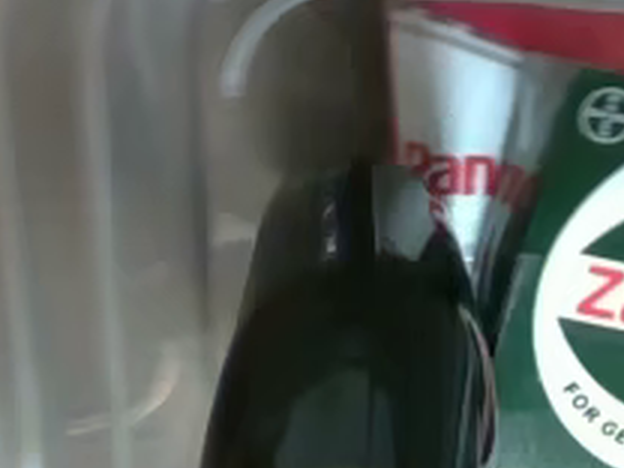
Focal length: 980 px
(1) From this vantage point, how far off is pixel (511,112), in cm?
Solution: 15.9cm
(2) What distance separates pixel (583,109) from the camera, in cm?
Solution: 14.3cm
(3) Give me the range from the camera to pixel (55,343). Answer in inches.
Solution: 8.7in
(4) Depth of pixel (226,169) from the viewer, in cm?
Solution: 21.0cm
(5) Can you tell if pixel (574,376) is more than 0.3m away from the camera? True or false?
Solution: False
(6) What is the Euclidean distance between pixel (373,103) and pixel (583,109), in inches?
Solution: 2.7in
